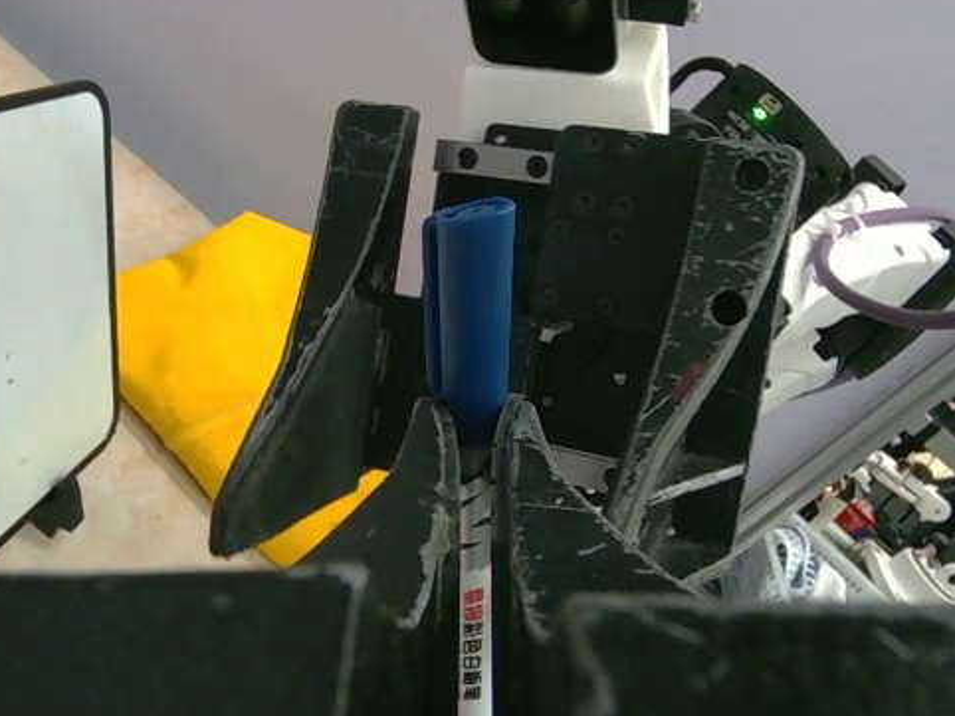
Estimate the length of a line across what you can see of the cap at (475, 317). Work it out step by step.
Actual span ≈ 1.3 cm
Opposite edges: (428, 316), (511, 319)
Apparent span = √((511 - 428)² + (319 - 316)²) = 83 px
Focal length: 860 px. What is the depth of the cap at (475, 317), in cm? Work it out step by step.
Distance = focal length × actual span / apparent span = 860 × 1.3 / 83 = 13.5 cm
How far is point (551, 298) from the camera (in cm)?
22.1
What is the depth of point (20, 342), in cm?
40.1
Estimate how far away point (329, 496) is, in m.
0.207
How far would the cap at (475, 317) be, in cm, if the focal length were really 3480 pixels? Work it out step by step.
Distance = focal length × actual span / apparent span = 3480 × 1.3 / 83 = 54.5 cm
